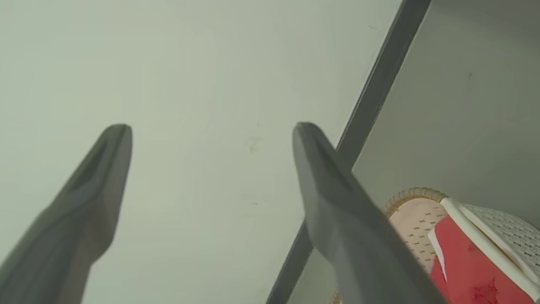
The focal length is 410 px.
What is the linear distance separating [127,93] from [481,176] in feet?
1.636

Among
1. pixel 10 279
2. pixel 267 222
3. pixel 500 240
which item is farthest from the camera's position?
pixel 267 222

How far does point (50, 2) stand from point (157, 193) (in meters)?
0.352

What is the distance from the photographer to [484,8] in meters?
0.556

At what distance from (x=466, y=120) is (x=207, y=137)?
0.382 meters

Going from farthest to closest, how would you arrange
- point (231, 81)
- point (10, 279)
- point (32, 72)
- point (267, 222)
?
point (267, 222) → point (231, 81) → point (32, 72) → point (10, 279)

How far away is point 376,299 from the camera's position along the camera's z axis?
0.224 ft

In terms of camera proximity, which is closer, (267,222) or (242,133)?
(242,133)

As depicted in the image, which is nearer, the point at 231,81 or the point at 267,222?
the point at 231,81

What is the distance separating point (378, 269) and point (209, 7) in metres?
0.532

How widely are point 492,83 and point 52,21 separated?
1.900ft

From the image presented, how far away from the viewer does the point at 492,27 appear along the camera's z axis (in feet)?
1.785

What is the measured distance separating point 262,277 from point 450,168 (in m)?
0.477

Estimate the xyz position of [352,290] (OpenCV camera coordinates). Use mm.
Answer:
(15, 24, 74)

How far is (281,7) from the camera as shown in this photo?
57.6 cm

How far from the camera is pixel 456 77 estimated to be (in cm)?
59.3

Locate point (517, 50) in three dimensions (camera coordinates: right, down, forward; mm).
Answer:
(304, -126, 514)

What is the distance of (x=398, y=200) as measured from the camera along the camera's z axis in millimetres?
473

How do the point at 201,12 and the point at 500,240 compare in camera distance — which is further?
the point at 201,12

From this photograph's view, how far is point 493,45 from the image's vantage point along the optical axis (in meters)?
0.541

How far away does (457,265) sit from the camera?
0.447 metres

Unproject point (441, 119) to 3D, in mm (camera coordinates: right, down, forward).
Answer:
(250, -49, 613)

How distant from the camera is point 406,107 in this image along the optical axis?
0.678 metres
